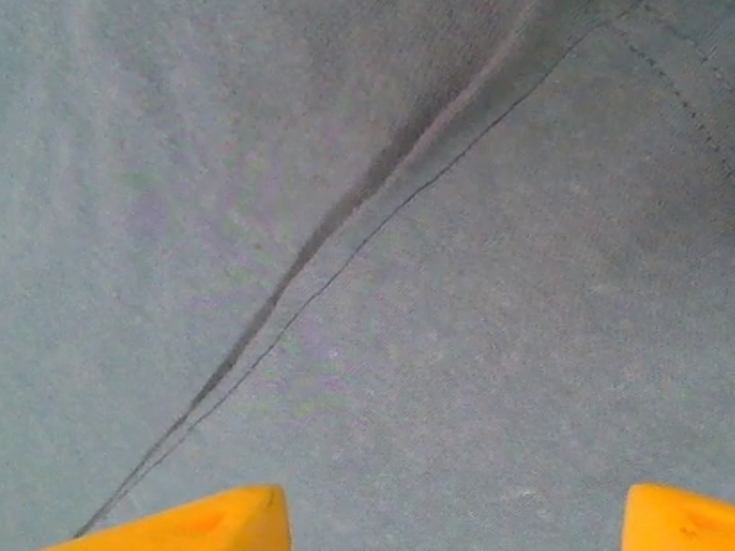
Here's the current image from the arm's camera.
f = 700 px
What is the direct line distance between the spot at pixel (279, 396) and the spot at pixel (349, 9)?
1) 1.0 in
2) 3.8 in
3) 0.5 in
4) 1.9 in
2
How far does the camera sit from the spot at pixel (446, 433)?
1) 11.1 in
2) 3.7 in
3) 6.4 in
3
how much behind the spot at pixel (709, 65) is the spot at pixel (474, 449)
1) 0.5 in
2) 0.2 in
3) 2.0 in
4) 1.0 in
3
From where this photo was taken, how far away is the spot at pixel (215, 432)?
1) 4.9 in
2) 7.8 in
2
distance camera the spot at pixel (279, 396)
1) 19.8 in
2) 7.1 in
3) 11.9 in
2
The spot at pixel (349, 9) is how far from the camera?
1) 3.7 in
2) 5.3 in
2
